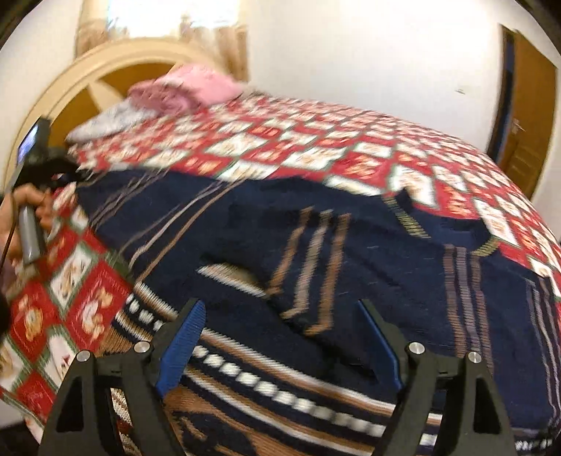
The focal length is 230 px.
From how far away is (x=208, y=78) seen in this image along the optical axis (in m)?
1.02

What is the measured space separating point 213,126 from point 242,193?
46.3 centimetres

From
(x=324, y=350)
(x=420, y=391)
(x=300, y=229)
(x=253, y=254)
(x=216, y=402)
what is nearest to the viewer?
(x=420, y=391)

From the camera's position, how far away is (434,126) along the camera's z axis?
1642mm

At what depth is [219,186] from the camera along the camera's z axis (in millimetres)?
275

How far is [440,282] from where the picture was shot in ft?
0.52

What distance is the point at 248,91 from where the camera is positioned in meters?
1.38

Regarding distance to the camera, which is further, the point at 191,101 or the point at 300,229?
the point at 191,101

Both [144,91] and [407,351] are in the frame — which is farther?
[144,91]

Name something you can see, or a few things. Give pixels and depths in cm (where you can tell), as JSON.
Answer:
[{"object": "wooden door", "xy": [521, 119]}, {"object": "navy knitted sweater", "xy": [349, 252], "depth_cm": 18.5}]

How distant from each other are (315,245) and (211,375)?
0.426 ft

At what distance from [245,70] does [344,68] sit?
89.5cm

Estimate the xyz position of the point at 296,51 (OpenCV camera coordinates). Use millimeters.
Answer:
(155, -1653, 1635)

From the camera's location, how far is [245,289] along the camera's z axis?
158 millimetres

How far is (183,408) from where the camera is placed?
0.10 metres

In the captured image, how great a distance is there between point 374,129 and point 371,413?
30.00 inches

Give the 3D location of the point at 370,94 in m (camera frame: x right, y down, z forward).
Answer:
(0.833, -1.245, 1.711)

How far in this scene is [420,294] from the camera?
15.1 cm
